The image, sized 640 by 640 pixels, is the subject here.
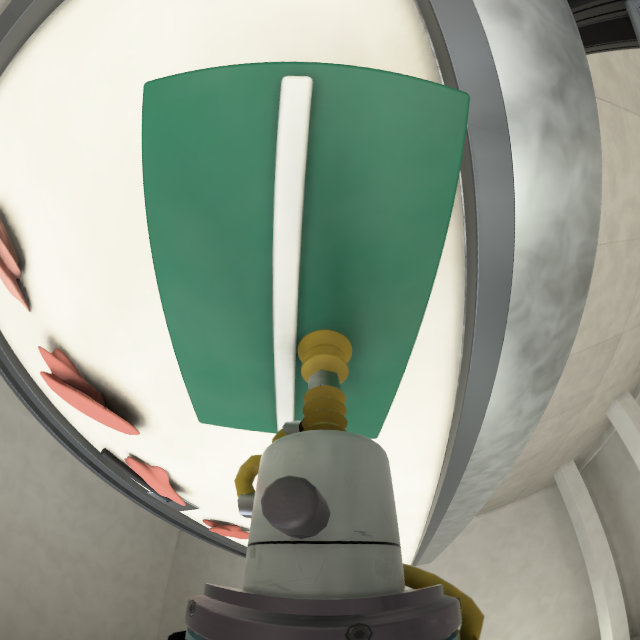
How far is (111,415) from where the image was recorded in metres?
0.299

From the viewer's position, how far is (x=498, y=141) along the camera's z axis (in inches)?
5.56

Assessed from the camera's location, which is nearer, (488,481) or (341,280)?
(341,280)

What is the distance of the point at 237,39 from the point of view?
0.396ft

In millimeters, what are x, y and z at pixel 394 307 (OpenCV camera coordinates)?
(31, -5, 111)

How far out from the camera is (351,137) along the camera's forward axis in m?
0.076

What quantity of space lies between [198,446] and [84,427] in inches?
12.70

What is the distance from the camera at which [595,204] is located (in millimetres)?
199

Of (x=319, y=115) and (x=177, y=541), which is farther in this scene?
(x=177, y=541)

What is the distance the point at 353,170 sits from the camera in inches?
3.24

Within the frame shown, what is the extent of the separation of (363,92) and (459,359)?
28.2 cm

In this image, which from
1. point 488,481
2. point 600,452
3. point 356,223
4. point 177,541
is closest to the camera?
point 356,223

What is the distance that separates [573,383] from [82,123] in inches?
118.98

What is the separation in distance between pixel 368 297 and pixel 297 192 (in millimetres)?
50

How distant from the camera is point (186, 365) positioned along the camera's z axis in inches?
5.23

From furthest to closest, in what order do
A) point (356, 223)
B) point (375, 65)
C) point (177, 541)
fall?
point (177, 541)
point (375, 65)
point (356, 223)

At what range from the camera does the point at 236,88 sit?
65 mm

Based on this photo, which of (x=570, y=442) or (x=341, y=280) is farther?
(x=570, y=442)

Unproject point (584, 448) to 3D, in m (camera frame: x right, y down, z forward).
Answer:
(4.290, 2.084, 2.606)

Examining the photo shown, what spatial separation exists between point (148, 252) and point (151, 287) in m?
0.037

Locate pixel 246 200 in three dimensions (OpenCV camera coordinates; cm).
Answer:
(-2.6, -4.2, 8.8)

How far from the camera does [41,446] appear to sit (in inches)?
91.50

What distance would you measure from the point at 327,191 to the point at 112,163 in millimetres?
226
